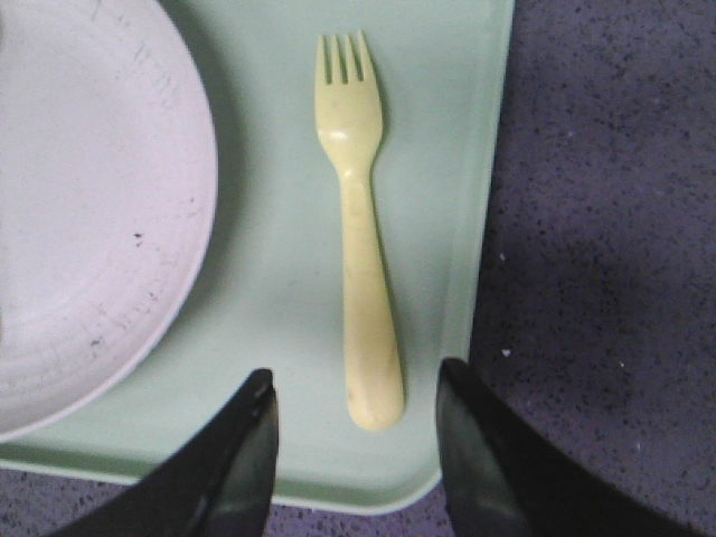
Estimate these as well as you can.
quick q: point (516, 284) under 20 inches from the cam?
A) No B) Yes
B) Yes
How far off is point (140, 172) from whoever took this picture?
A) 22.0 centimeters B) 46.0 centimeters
A) 22.0 centimeters
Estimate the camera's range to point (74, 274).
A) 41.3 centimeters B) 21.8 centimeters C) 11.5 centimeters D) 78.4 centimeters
B) 21.8 centimeters
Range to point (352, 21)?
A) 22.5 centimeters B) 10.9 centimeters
A) 22.5 centimeters
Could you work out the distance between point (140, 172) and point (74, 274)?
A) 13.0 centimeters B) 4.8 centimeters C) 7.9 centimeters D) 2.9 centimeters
B) 4.8 centimeters
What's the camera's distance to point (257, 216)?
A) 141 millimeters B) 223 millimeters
B) 223 millimeters
